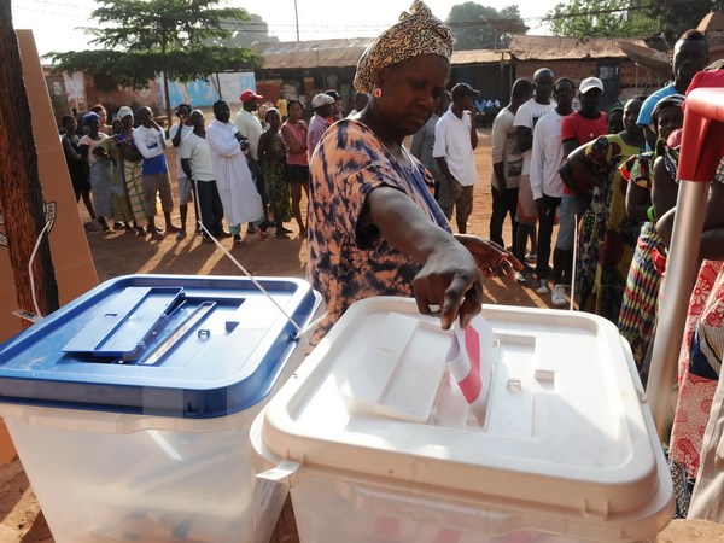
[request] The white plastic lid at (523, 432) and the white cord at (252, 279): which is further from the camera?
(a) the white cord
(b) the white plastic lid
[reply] a
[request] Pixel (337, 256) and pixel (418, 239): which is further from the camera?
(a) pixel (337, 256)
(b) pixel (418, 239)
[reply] a
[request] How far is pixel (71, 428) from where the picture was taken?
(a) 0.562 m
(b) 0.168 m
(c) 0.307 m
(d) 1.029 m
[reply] d
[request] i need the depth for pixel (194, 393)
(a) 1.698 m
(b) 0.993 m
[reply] b
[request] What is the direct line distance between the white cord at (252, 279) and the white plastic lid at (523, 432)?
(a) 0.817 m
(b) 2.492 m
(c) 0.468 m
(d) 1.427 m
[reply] c
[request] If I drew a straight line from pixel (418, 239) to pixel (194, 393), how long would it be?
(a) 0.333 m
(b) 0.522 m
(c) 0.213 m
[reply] a
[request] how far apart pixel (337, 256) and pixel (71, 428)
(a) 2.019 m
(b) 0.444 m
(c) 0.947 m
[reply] b
